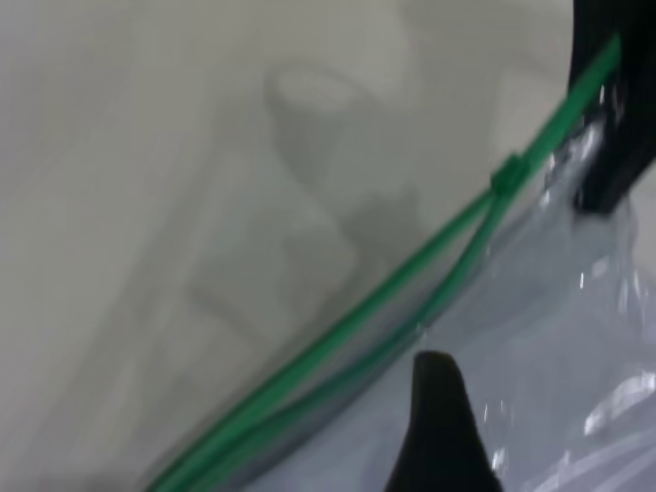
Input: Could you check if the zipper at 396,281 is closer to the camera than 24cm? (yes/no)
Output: no
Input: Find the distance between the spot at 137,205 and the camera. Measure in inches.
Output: 12.1in
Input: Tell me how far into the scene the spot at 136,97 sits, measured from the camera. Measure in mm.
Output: 330mm
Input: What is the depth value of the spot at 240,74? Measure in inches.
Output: 14.1in
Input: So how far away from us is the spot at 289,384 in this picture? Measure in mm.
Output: 291mm
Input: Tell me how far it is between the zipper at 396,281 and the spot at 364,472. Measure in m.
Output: 0.098m
